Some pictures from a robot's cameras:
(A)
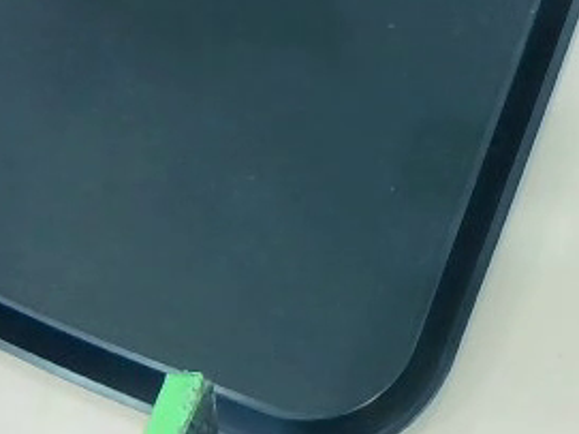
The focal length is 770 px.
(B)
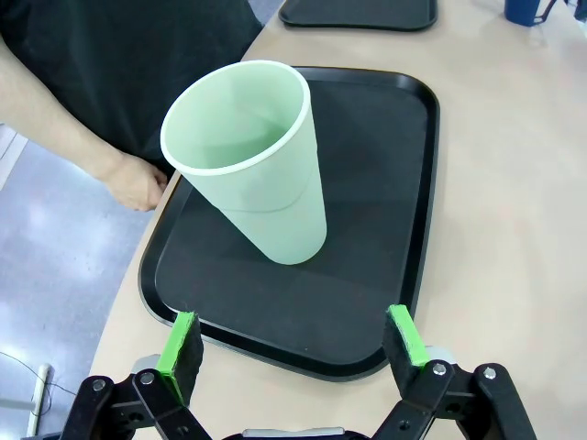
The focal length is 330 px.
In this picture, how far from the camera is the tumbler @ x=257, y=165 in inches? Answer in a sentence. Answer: The tumbler @ x=257, y=165 sits 6.0 inches from the camera.
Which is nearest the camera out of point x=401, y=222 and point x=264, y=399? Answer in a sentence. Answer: When point x=401, y=222 and point x=264, y=399 are compared by distance to the camera, the closer is point x=264, y=399.
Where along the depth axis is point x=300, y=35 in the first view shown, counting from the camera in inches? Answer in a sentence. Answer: Point x=300, y=35 in the first view shown has a depth from the camera of 11.9 inches.
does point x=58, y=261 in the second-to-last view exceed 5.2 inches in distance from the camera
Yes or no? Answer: yes
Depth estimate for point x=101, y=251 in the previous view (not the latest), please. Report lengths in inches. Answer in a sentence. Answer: Point x=101, y=251 in the previous view (not the latest) lies at roughly 12.3 inches from the camera.
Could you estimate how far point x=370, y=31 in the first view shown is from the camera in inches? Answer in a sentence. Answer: The depth of point x=370, y=31 in the first view shown is 11.8 inches.
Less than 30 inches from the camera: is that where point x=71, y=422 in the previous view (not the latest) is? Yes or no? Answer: yes
